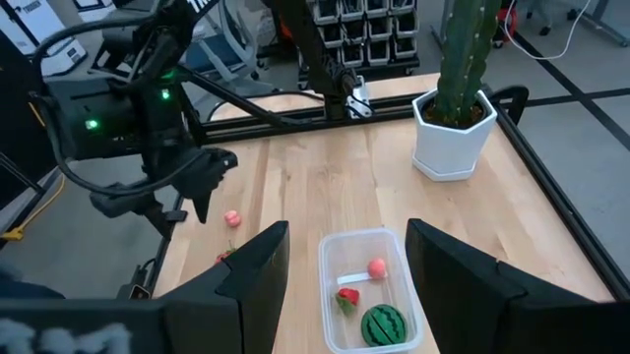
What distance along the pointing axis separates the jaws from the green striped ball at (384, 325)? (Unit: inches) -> 8.8
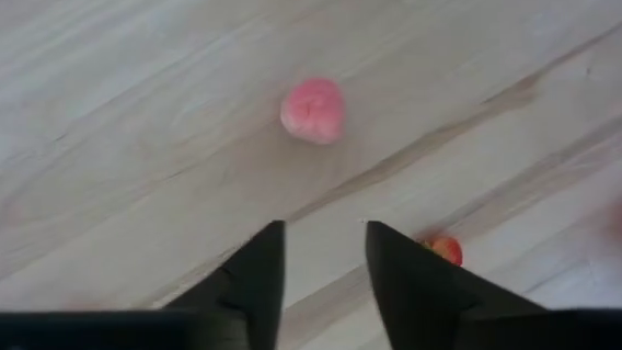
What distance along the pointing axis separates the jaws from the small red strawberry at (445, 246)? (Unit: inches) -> 2.7
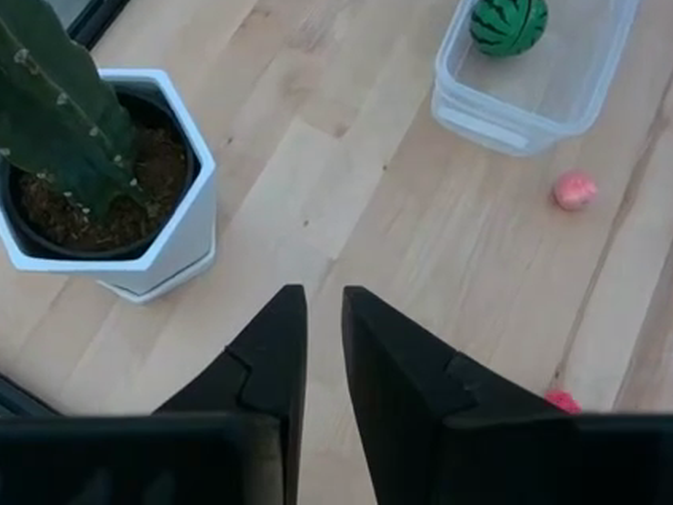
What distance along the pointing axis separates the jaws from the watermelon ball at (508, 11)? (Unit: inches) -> 14.9
